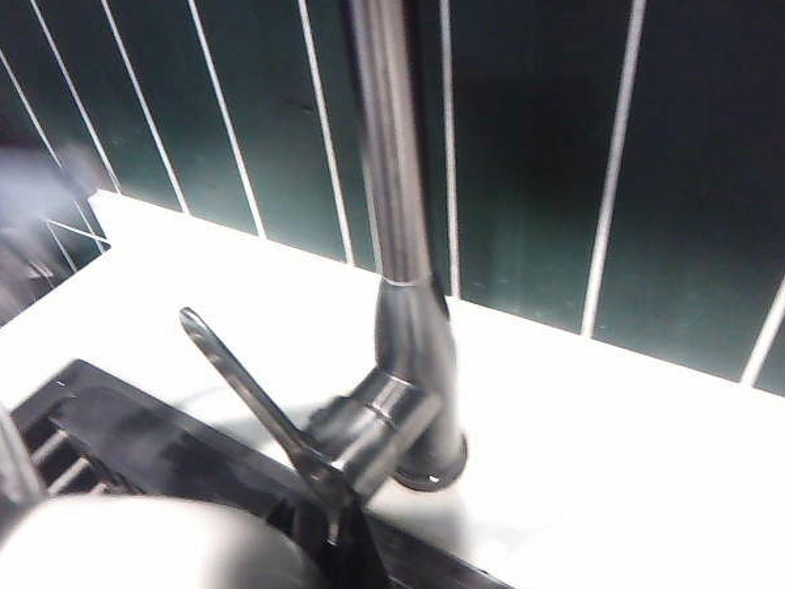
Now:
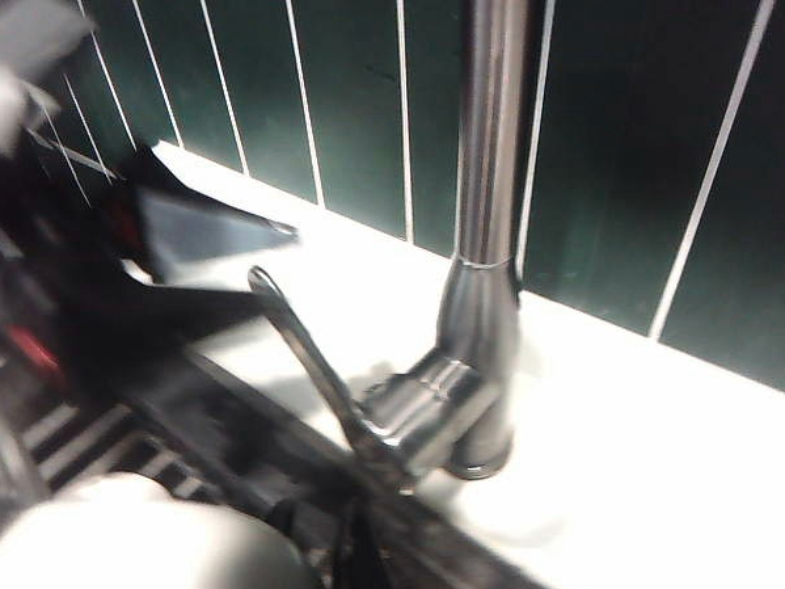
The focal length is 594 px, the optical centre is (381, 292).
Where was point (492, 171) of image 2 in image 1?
[398, 194]
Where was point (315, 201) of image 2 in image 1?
[255, 232]
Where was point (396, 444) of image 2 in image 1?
[341, 466]
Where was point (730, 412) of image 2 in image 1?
[665, 397]
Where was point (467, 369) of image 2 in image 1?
[406, 384]
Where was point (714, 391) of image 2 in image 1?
[648, 379]
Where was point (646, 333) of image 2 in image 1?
[579, 331]
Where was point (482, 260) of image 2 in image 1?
[406, 278]
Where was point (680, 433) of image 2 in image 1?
[624, 422]
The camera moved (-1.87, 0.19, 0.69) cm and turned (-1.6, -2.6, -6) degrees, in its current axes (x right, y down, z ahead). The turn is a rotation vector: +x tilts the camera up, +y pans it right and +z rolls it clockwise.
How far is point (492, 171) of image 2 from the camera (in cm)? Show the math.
Same point in image 1: (398, 194)
Lens distortion: small
Without the rotation = (398, 194) rotated by (1.6, 2.6, 6) degrees = (436, 180)
Parallax in x = 436 - 492 = -56 px
Pixels from centre = 436 - 381 = 55 px
Depth = (focal length * move right - pixels from centre * move ahead) / parallax = (594 * (-1.87) - 55 * 0.69) / (-56) = (-1110.78 - 37.95) / (-56) = -1148.73 / (-56) = 20.5 cm
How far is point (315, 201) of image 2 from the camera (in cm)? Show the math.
Same point in image 1: (255, 232)
Lens distortion: small
Without the rotation = (255, 232) rotated by (1.6, 2.6, 6) degrees = (290, 204)
Parallax in x = 290 - 315 = -25 px
Pixels from centre = 290 - 381 = -91 px
Depth = (focal length * move right - pixels from centre * move ahead) / parallax = (594 * (-1.87) - (-91) * 0.69) / (-25) = (-1110.78 - (-62.79)) / (-25) = -1047.99 / (-25) = 41.9 cm
